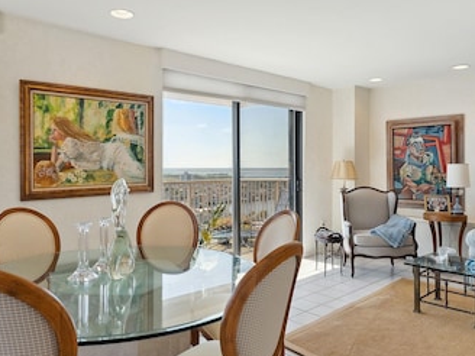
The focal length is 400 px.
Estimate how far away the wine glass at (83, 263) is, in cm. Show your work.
Edges: (78, 224), (86, 283)
True span ~ 33.3 cm
Span in the image = sqrt((86 - 78)**2 + (283 - 224)**2) = 60 px
Distance from the camera = focal length * true span / span in the image = 400 * 33.3 / 60 = 222.0 cm
